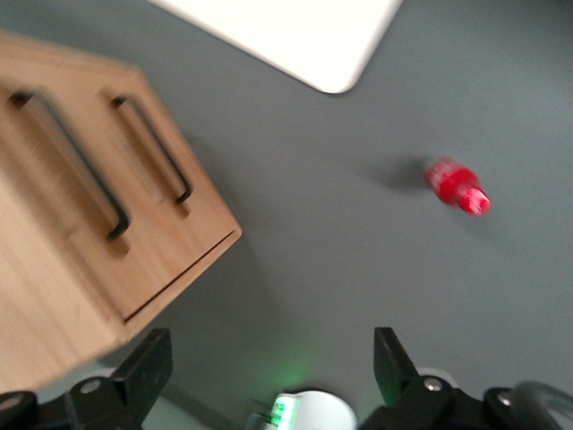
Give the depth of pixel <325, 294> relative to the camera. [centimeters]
Approximately 64.0 centimeters.

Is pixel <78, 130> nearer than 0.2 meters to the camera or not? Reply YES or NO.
NO

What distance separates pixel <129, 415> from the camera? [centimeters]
The depth is 9.1 centimeters.

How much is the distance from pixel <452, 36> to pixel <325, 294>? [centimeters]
Just about 46.0 centimeters.

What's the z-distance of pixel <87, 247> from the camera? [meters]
About 0.337 meters from the camera.

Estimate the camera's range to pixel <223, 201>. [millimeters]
Pixel <223, 201> sits about 631 millimeters away.

